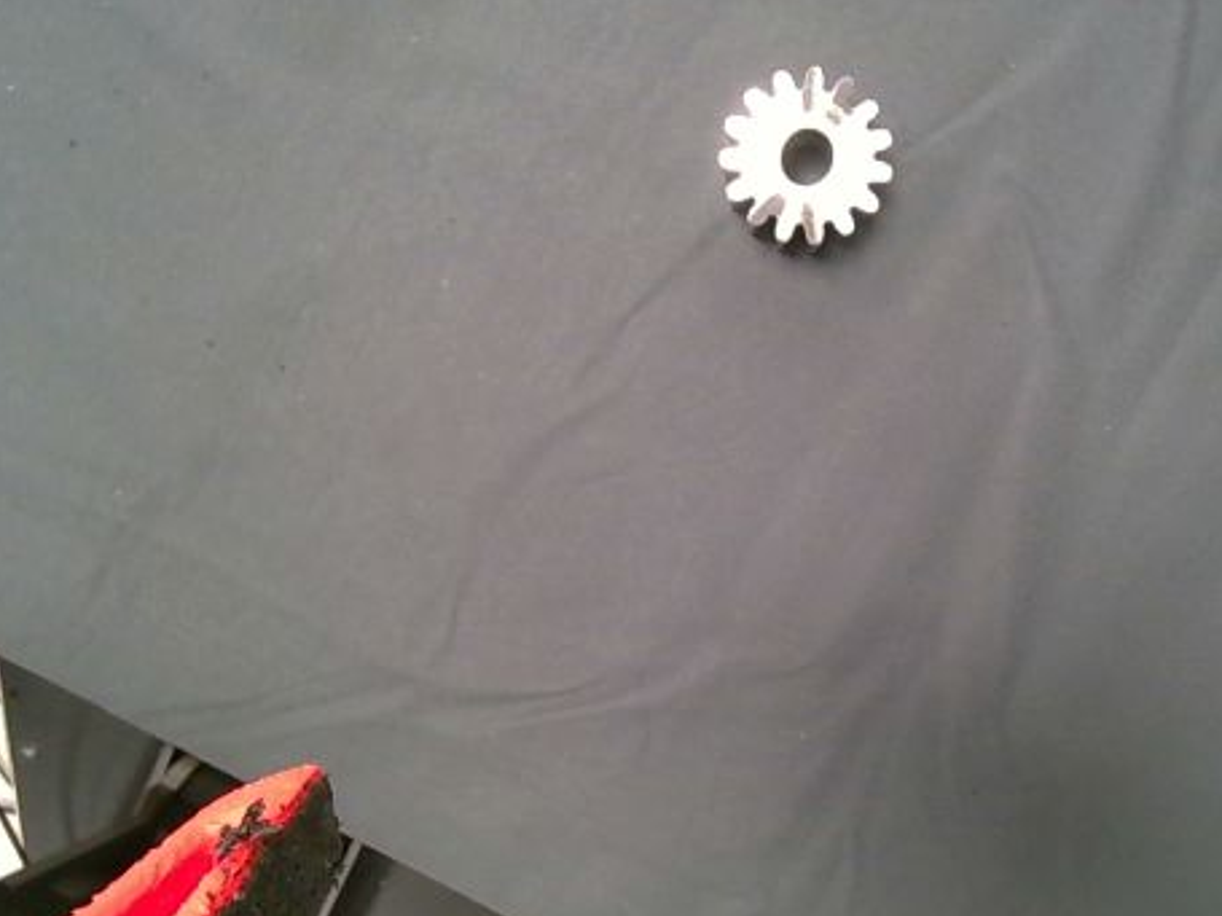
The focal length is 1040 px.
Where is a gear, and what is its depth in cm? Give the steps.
Pixel: (807, 167)
Edges: (748, 91), (857, 214)
Span in the image = sqrt((857 - 748)^2 + (214 - 91)^2) = 164 px
Real span ≈ 5.0 cm
Distance from the camera = focal length * real span / span in the image = 1040 * 5.0 / 164 = 31.7 cm
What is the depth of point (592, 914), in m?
0.386
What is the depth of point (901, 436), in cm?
35.1
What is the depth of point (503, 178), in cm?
33.7
